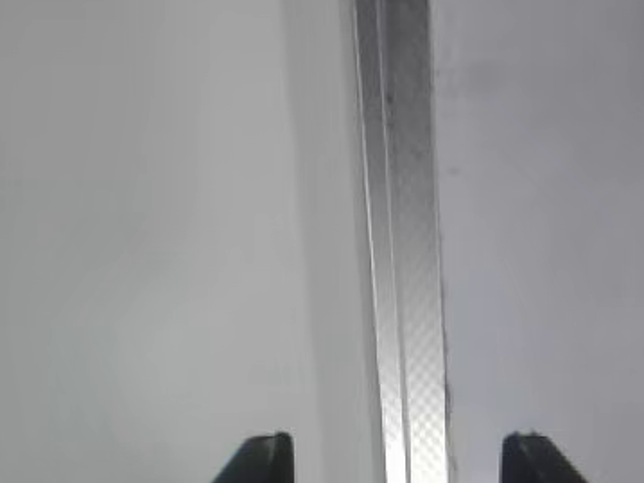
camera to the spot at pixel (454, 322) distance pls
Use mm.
220mm
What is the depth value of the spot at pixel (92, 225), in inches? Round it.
8in
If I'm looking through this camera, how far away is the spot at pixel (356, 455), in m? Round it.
0.23m
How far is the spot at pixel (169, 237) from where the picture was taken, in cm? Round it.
21cm
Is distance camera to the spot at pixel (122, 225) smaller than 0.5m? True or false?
true
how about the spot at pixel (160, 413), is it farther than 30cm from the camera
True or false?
false
